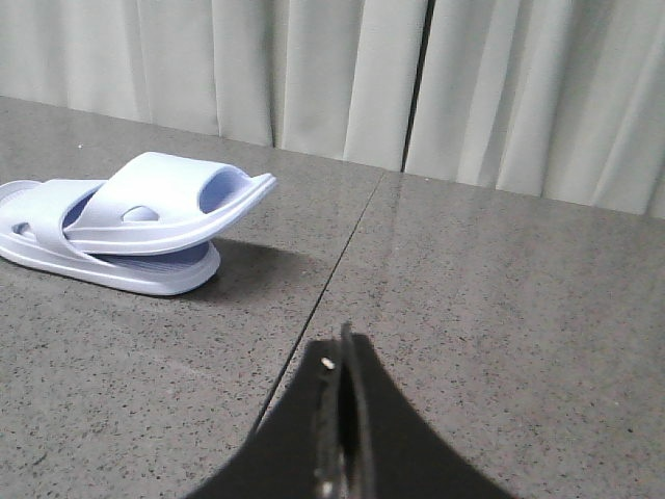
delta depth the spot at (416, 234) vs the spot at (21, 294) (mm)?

160 mm behind.

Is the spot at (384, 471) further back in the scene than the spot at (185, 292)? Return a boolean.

False

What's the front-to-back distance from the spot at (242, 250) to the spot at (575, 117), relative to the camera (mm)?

Close to 164 mm.

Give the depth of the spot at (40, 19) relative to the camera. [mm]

Estimated at 799 mm.

